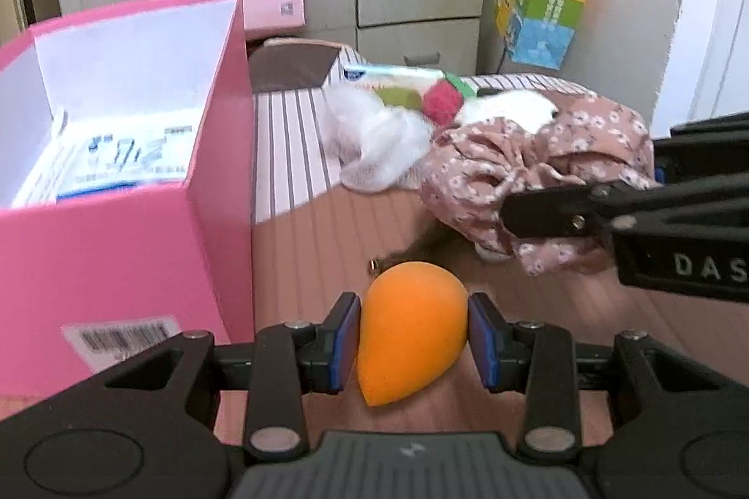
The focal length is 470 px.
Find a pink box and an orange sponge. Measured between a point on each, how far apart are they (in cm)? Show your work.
Pink box: at (22, 301), depth ~ 12.1 cm
Orange sponge: at (412, 332), depth ~ 14.3 cm
Offset across the image ~ 13.9 cm
Depth offset = 14.3 - 12.1 = 2.2 cm
Total distance = sqrt(offset across the image**2 + depth offset**2) = sqrt(13.9**2 + 2.2**2) = 14.1 cm
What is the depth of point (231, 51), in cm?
24.6
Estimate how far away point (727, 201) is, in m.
0.101
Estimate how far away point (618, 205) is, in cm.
12.8
